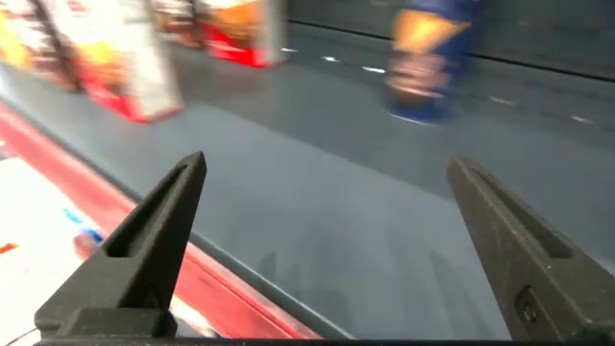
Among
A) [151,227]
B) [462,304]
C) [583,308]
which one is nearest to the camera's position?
[583,308]

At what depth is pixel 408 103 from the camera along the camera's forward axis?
281 mm

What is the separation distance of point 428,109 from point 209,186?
0.198 m

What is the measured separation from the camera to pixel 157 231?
0.267 feet

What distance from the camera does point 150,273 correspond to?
0.076 meters

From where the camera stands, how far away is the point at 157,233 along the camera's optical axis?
81 millimetres

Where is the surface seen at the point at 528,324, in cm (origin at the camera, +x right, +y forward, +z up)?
(5.5, 7.8, -3.8)

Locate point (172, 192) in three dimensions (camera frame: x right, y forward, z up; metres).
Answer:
(-0.041, 0.096, -0.006)

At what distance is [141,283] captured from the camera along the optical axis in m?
0.071

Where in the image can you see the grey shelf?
[385, 226]

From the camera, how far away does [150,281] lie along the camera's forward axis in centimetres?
7.6

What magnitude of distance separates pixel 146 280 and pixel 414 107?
0.858ft

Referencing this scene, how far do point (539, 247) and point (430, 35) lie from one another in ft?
0.722

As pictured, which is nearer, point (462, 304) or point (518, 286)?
point (518, 286)

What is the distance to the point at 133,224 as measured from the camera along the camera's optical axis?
0.084 meters

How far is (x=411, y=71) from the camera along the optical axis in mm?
267

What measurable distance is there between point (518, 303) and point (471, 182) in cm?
3.8

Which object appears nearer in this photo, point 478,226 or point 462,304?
point 478,226
